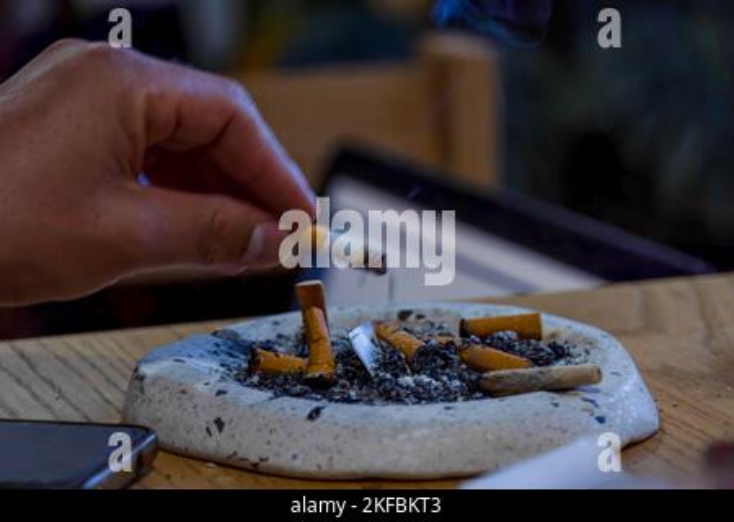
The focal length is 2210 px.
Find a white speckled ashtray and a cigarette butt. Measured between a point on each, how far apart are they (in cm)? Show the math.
White speckled ashtray: pixel (379, 431), depth ~ 62.5 cm
Cigarette butt: pixel (540, 379), depth ~ 65.0 cm
Offset across the image ~ 4.9 cm
Depth offset = 65.0 - 62.5 = 2.5 cm
Distance = sqrt(offset across the image**2 + depth offset**2) = sqrt(4.9**2 + 2.5**2) = 5.5 cm
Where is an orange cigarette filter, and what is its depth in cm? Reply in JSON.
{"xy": [504, 325], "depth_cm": 69.8}
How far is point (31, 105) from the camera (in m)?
0.679
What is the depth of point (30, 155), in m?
0.675
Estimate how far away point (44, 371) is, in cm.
73.3
